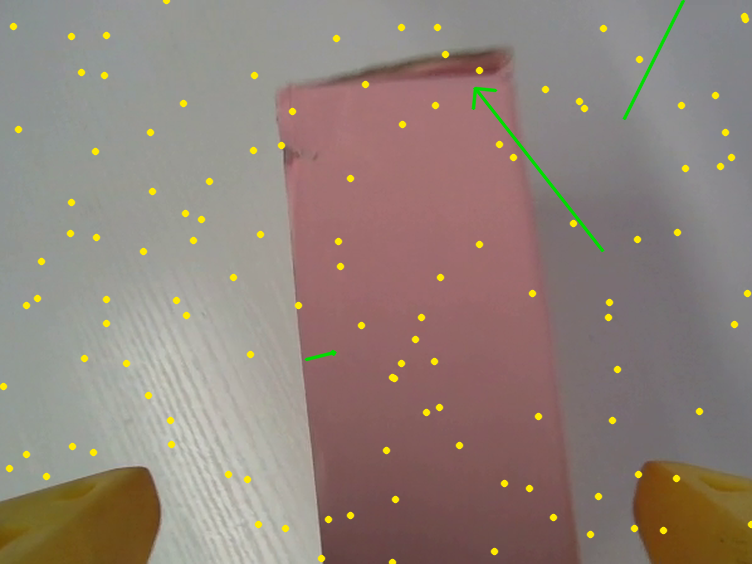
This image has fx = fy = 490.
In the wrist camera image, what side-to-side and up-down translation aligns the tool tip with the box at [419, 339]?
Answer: Just 0 cm right and 3 cm up.
